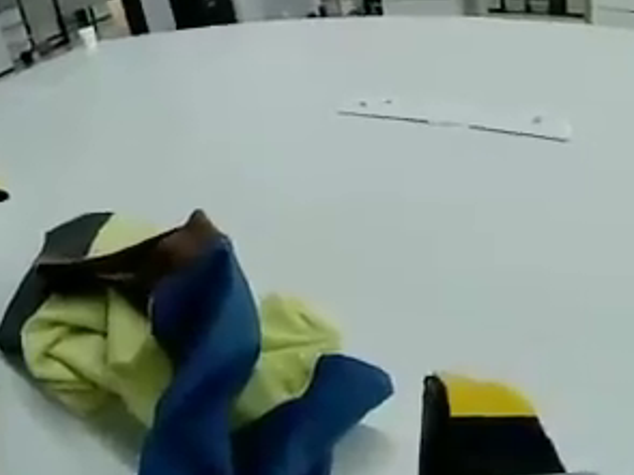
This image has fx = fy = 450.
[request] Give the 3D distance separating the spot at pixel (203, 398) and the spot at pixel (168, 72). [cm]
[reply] ~88.8 centimeters.
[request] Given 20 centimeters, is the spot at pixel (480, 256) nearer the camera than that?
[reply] No.
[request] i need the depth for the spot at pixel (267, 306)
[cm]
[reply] ~27.3 centimeters.
